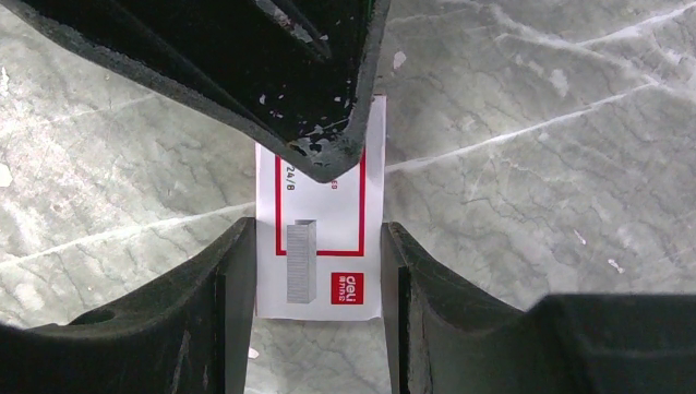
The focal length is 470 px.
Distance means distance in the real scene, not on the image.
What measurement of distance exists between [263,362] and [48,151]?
0.318 ft

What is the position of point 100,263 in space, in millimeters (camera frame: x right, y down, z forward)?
(-80, 21, 152)

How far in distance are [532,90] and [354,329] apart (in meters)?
0.10

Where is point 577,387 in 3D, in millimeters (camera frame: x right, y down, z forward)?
(18, 15, 38)

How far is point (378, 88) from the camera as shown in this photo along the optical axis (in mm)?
151

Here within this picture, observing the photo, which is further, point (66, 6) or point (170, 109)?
point (170, 109)

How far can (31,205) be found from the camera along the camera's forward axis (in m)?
0.15

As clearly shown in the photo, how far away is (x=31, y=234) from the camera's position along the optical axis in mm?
148

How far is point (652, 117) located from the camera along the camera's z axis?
0.16 metres

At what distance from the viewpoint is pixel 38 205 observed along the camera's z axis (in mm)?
147

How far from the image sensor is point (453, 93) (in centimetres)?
15.4

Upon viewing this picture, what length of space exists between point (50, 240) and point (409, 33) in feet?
0.43

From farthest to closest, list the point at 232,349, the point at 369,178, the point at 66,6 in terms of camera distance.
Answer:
1. the point at 369,178
2. the point at 232,349
3. the point at 66,6

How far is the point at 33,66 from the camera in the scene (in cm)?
14.2

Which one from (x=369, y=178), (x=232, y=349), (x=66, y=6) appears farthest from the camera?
(x=369, y=178)

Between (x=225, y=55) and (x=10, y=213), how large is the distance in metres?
0.11

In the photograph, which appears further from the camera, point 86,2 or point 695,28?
point 695,28

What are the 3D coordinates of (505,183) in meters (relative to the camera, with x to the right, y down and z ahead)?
(0.053, -0.005, 0.159)

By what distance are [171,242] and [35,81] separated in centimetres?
6.5

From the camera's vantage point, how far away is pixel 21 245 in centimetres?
14.9

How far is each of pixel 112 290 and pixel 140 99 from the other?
0.06 metres

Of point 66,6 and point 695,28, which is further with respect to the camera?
point 695,28

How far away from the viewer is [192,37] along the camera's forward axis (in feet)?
0.27
